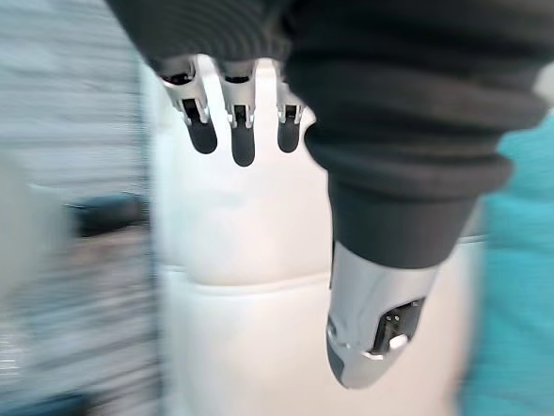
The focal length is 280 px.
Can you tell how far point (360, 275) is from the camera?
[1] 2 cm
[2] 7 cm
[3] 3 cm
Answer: 2
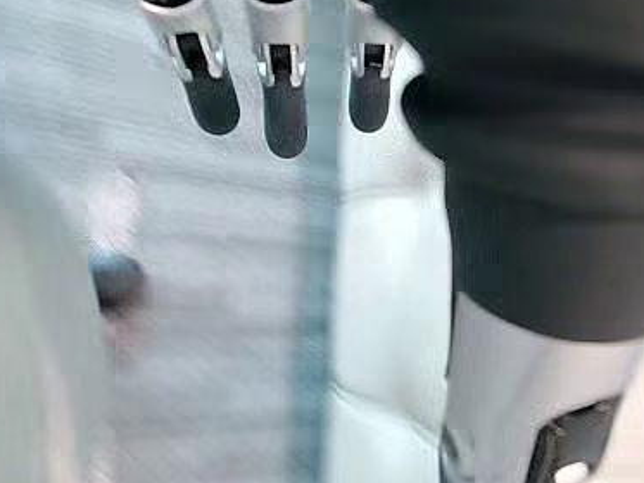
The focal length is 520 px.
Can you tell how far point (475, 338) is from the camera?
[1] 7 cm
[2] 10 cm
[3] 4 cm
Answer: 1
